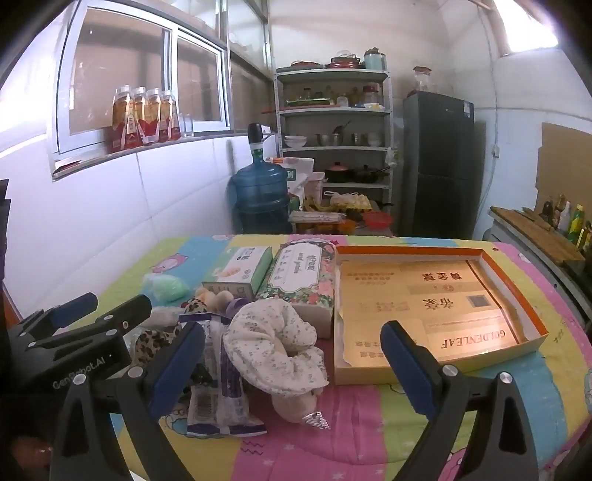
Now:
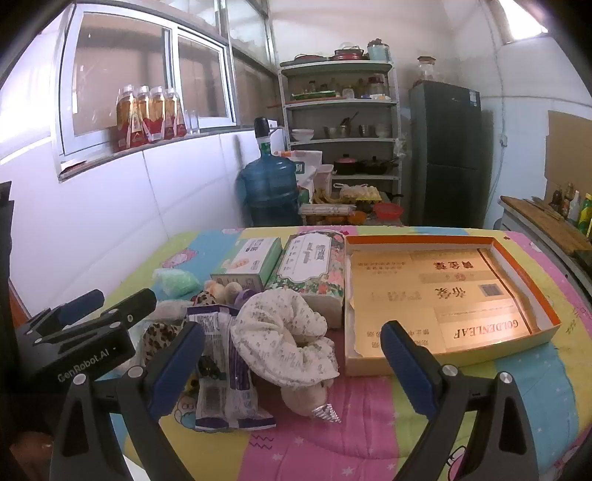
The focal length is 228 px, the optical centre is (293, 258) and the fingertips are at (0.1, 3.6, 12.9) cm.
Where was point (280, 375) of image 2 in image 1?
[272, 384]
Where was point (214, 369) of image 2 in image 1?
[206, 376]
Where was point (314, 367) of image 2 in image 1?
[305, 376]
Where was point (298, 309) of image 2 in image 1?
[288, 319]
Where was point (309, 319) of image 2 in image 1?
[299, 329]
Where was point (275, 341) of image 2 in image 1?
[266, 350]
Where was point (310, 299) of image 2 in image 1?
[300, 309]
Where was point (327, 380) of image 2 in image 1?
[317, 388]
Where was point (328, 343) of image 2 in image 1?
[318, 353]
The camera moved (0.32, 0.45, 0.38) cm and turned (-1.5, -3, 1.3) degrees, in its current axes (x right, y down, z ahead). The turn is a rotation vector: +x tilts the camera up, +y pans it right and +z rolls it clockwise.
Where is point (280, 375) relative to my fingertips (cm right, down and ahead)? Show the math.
Same point in image 1: (272, 384)
Lens distortion: too large to triangulate
Depth ≈ 13.2 cm
Right of the camera ≈ -0.8 cm
Down from the camera ≈ 7.5 cm
From the fingertips = (right, down, depth) - fingertips = (-0.8, 7.5, 13.2) - (0.1, 3.6, 12.9) = (-0.9, 3.9, 0.3) cm
Between the fingers? no
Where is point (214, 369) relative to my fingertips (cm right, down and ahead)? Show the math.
Same point in image 1: (206, 376)
Lens distortion: too large to triangulate
Depth ≈ 17.0 cm
Right of the camera ≈ -6.7 cm
Down from the camera ≈ 9.5 cm
From the fingertips = (right, down, depth) - fingertips = (-6.7, 9.5, 17.0) - (0.1, 3.6, 12.9) = (-6.8, 5.9, 4.1) cm
Between the fingers? no
